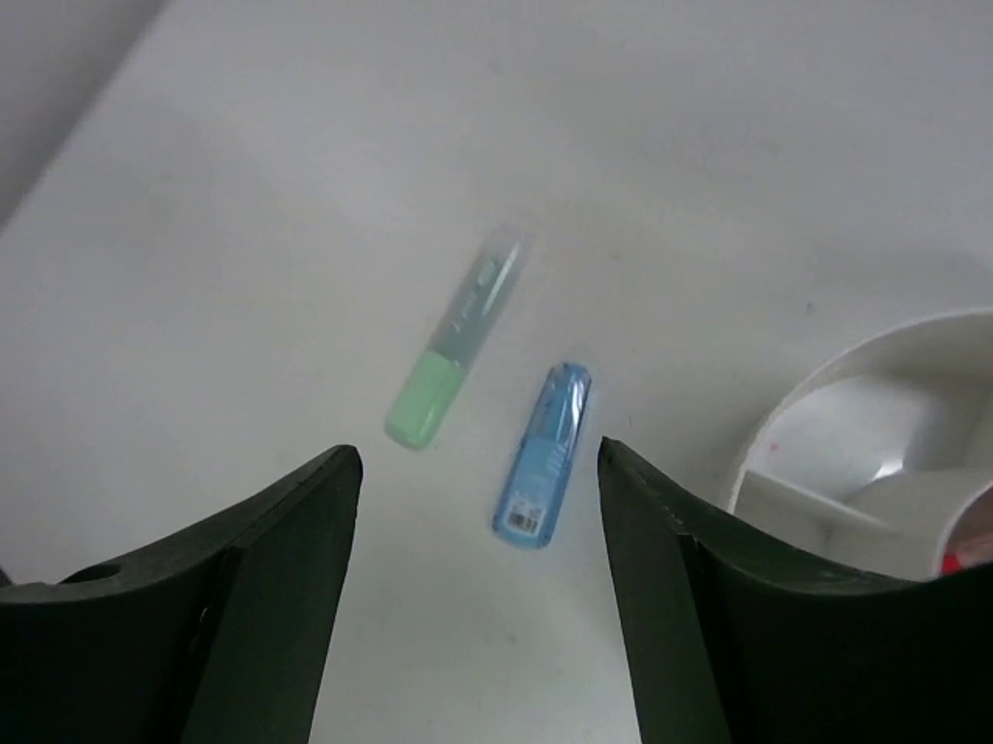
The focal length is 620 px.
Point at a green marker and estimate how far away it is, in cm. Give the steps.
Location: (439, 372)
Edge pixels: (400, 443), (518, 228)
Apparent span = sqrt((518 - 400)^2 + (443 - 228)^2) = 245 px
Actual span ≈ 12.2 cm
Depth = focal length * actual span / apparent span = 620 * 12.2 / 245 = 30.9 cm
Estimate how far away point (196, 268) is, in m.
0.361
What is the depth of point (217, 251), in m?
0.359
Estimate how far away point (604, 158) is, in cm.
30.8
